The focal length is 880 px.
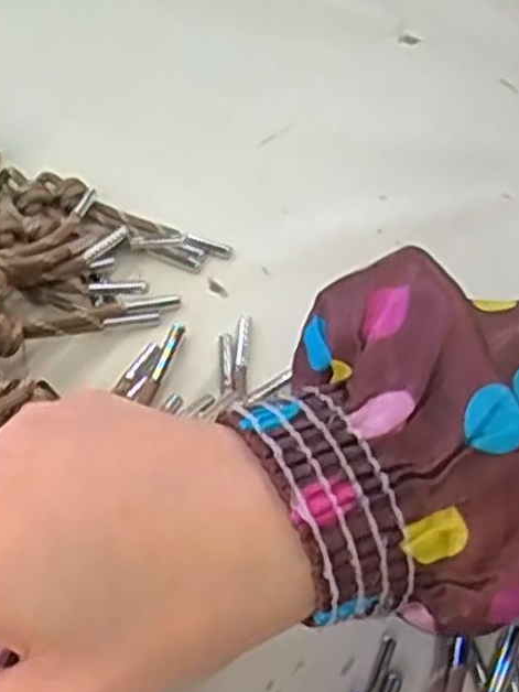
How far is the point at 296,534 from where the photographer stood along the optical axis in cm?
19.1

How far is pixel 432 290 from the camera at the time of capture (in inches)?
8.67

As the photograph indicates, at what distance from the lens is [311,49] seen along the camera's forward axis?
46.3 centimetres

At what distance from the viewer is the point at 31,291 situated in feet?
1.22

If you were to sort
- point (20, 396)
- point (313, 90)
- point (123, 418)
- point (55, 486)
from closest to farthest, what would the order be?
point (55, 486) → point (123, 418) → point (20, 396) → point (313, 90)

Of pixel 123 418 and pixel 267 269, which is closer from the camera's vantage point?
pixel 123 418

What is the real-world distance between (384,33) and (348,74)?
4.3 centimetres

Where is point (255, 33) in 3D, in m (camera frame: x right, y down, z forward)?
(-0.002, -0.168, 0.476)

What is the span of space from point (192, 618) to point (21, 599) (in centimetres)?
3.6

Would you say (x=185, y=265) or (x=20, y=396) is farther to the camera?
(x=185, y=265)

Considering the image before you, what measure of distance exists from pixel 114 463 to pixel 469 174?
28.0 centimetres

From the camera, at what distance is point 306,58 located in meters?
0.46

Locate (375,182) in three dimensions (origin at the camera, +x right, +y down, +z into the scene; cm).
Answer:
(5.5, -7.7, 41.5)

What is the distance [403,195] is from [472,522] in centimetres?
24.2

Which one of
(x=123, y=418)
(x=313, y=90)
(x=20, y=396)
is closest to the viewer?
(x=123, y=418)

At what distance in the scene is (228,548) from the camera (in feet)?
0.62

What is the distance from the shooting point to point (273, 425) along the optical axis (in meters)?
0.21

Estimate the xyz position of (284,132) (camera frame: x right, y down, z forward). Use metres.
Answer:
(0.012, -0.103, 0.428)

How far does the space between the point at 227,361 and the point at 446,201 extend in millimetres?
136

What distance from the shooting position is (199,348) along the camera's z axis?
361 millimetres

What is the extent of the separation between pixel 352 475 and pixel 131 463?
0.05 meters

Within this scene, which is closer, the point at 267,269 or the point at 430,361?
the point at 430,361

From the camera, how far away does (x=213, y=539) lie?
0.19 metres
